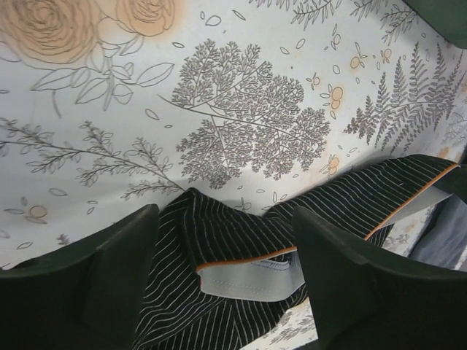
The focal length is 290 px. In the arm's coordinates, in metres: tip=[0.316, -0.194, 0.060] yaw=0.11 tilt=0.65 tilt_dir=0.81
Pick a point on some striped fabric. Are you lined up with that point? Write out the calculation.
Striped fabric: at (205, 233)
Going straight down, the gripper lands at: (193, 180)
Gap right in the image ~ -0.007 m (measured parallel to the ground, though from here the point appears right of the landing spot)
Gap up in the image ~ -0.018 m
Image right, in the arm's axes = (cos(yaw), sin(yaw)) = (cos(0.11), sin(0.11)) = (0.994, 0.110)
Image up, in the arm's axes = (-sin(yaw), cos(yaw)) = (-0.110, 0.994)
Move = gap right * image right + gap up * image up = -0.007 * (0.994, 0.110) + (-0.018) * (-0.110, 0.994) = (-0.005, -0.019) m
New position = tip + move = (0.316, -0.194) + (-0.005, -0.019) = (0.311, -0.213) m
Distance to move = sqrt((-0.005)**2 + (-0.019)**2) = 0.01965 m
Lined up (within 0.02 m)? 0.01965 < 0.02, so yes
